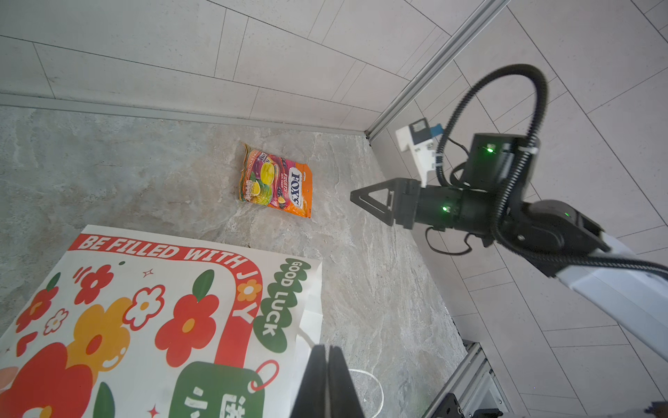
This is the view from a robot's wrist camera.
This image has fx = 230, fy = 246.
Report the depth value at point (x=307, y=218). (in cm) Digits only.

54.3

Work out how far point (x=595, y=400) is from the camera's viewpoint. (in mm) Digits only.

542

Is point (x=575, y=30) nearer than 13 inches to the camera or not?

No.

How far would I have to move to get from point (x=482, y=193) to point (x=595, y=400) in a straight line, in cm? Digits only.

62.8

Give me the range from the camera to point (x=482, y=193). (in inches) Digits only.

12.9

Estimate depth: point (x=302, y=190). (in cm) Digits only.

54.4

